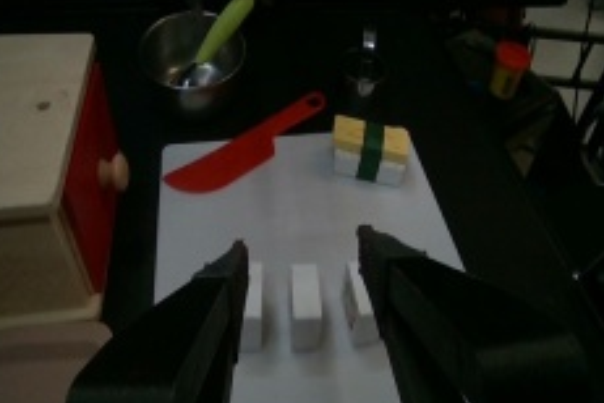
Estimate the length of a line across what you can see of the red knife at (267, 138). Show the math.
True size ≈ 18.2 cm
Opposite edges: (179, 189), (322, 108)
Size in the image = √((322 - 179)² + (189 - 108)²) = 164 px
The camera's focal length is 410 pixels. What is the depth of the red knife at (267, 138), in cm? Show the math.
Depth = focal length · true size / size in the image = 410 · 18.2 / 164 = 45.5 cm
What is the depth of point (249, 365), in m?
0.312
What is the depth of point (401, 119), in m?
0.491
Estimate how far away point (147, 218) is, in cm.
38.0
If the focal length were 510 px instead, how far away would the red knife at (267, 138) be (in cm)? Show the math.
Depth = focal length · true size / size in the image = 510 · 18.2 / 164 = 56.6 cm
